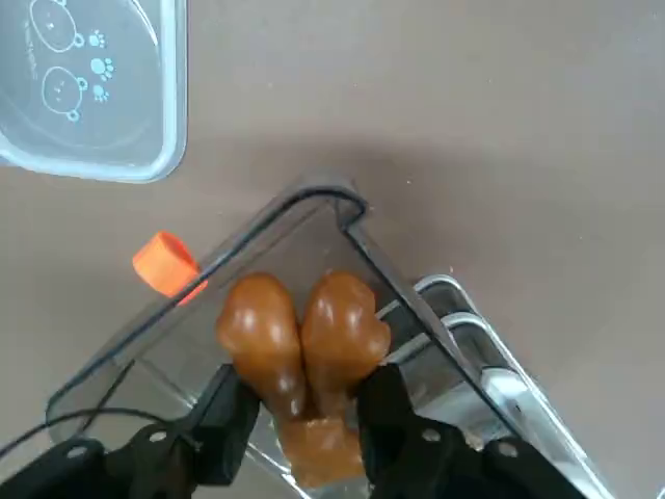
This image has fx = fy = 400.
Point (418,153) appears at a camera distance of 24.0cm.
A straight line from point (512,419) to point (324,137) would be 17.3cm long.
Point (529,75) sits 22.4cm from the camera.
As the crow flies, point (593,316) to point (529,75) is 18.1cm.
